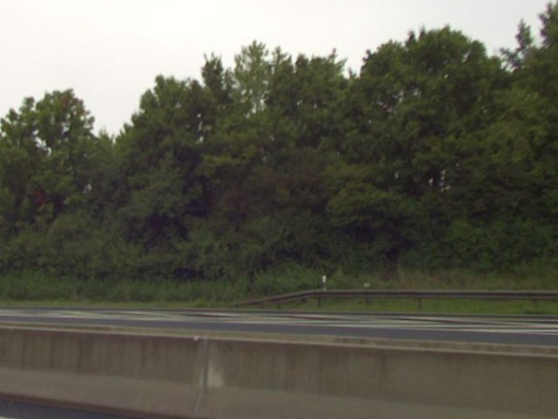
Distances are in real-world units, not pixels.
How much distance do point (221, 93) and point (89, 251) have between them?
432 inches

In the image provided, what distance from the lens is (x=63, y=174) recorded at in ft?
194

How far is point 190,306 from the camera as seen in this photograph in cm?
3845

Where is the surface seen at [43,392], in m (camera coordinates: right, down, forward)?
(-2.60, 1.97, 9.27)

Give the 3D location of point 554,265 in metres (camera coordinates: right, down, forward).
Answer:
(10.62, 2.23, 37.31)

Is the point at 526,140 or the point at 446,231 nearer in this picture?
the point at 526,140

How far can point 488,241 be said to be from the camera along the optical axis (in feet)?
126

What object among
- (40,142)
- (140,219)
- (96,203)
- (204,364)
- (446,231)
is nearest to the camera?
(204,364)

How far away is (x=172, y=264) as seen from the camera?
44113 mm

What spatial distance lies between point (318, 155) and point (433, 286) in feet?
28.7

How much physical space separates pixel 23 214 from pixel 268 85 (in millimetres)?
16639

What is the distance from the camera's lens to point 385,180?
134ft

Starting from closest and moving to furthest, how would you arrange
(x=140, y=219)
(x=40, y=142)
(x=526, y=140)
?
(x=526, y=140)
(x=140, y=219)
(x=40, y=142)

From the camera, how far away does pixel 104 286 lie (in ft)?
147

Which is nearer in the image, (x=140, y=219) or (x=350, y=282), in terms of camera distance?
(x=350, y=282)

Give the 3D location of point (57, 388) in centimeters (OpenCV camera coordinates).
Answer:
(-241, 189, 918)

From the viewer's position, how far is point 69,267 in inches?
1827

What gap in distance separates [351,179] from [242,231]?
6.76 m

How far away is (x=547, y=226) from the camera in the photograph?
125ft

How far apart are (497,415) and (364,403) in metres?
1.07

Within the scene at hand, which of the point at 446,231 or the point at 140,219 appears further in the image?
the point at 140,219

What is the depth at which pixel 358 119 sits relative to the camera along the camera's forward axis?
43.4m

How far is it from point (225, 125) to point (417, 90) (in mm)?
9194
